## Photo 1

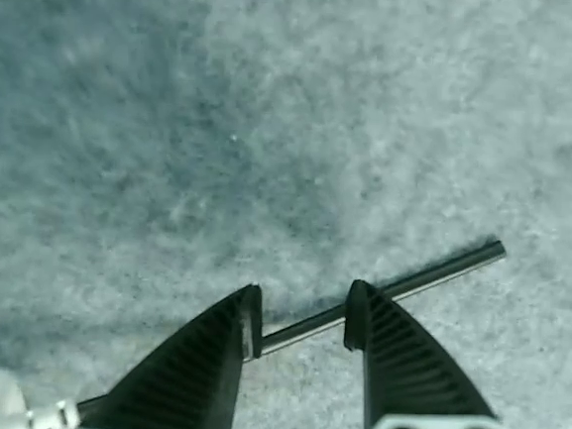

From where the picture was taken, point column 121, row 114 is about 11.8 cm away.
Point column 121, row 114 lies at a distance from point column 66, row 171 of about 2.2 cm.
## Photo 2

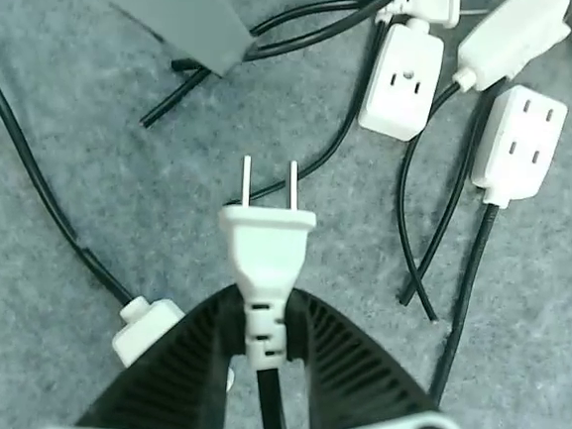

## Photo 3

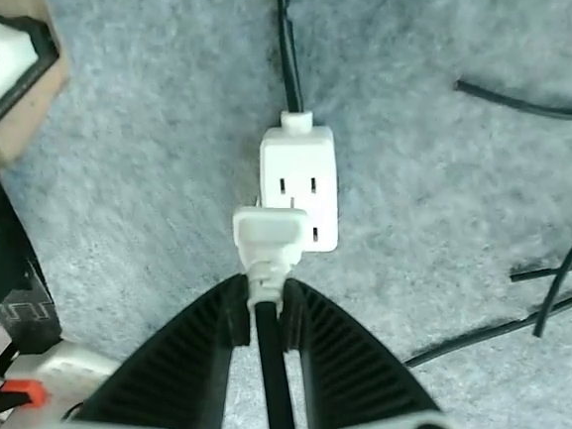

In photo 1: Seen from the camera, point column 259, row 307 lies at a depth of 12.5 cm.
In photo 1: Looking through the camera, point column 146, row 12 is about 11.1 cm away.
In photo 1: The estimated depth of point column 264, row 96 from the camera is 11.9 cm.
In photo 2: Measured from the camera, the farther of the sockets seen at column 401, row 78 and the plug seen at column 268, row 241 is the sockets.
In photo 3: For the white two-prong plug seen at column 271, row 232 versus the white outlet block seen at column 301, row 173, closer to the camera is the white two-prong plug.
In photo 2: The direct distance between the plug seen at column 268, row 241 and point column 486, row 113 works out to 16.3 cm.
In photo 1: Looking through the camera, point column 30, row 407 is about 14.3 cm away.
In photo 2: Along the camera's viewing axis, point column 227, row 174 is 21.5 cm out.
